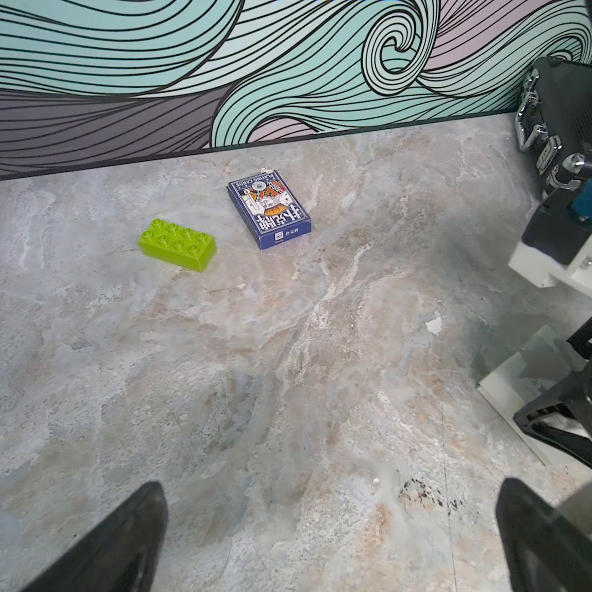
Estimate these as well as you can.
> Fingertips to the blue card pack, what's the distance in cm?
29.5cm
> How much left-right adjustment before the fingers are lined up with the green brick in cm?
left by 15.0cm
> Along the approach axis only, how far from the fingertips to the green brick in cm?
24.7cm
